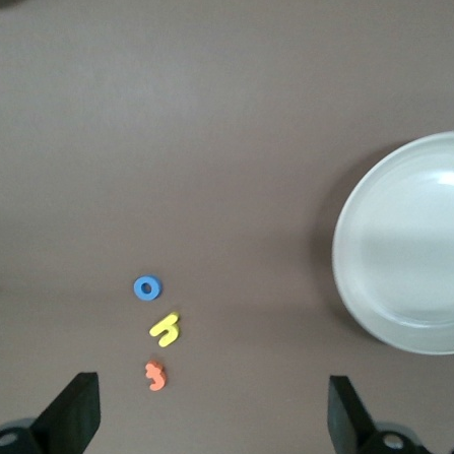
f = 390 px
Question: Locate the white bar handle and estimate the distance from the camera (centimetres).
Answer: not in the image

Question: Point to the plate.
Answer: x=448, y=240

